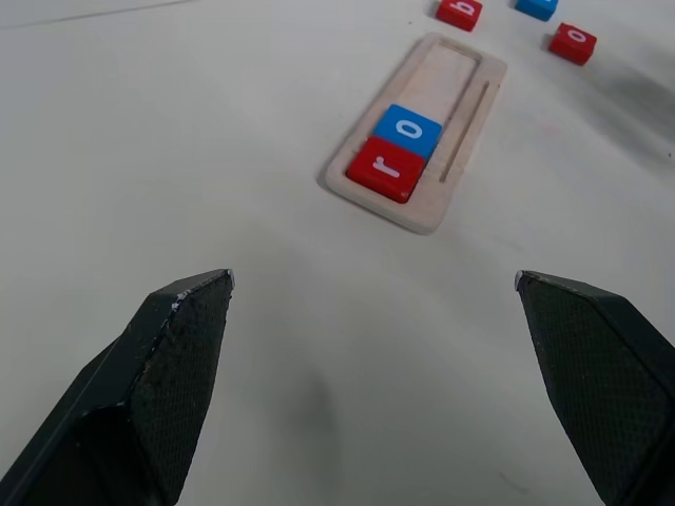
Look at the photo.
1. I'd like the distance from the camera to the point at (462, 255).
Maybe 18.5 cm.
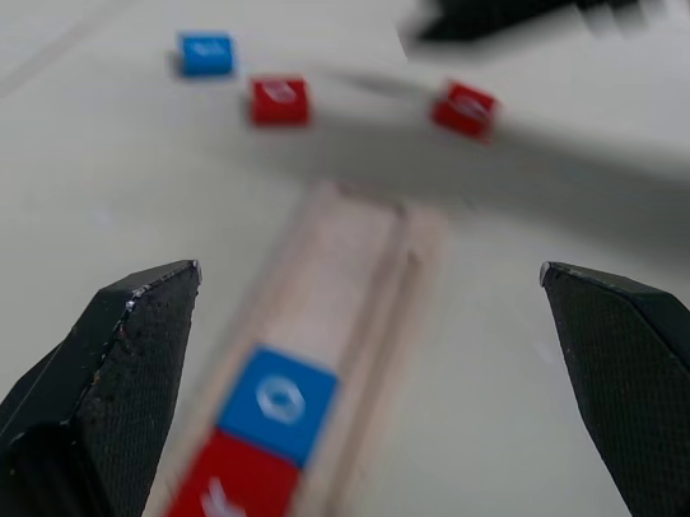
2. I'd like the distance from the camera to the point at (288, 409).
Maybe 16.1 cm.
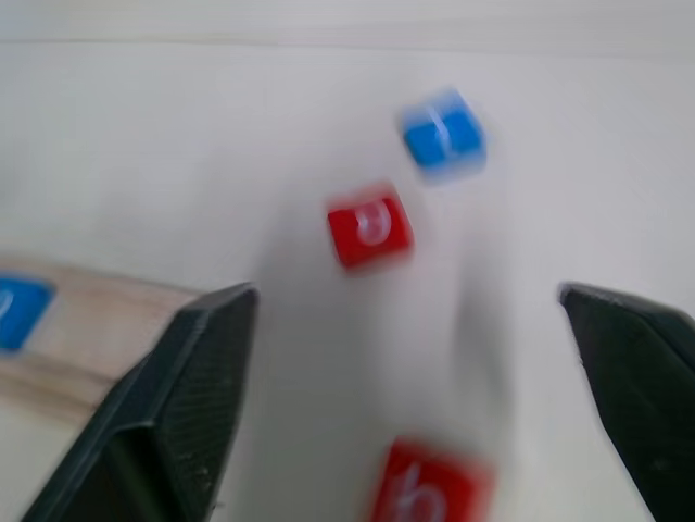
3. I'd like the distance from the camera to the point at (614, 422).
Maybe 7.8 cm.
